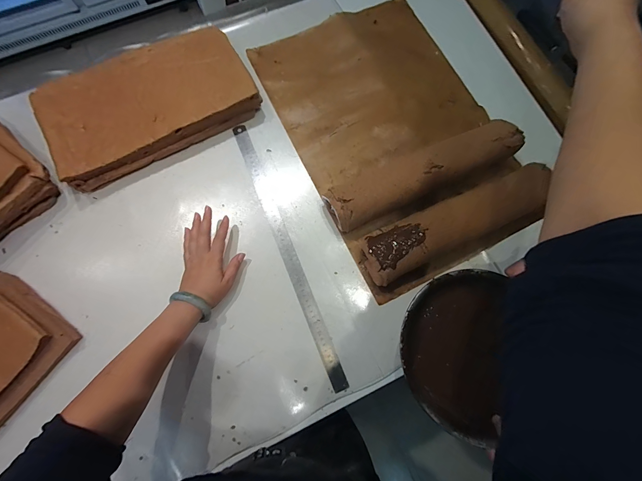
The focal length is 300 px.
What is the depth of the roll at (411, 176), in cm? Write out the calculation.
Edge pixels: (332, 212), (517, 127)
Physical size ≈ 37.8 cm
Apparent size = √((517 - 332)² + (212 - 127)²) = 204 px
Distance = focal length · physical size / apparent size = 300 · 37.8 / 204 = 55.6 cm
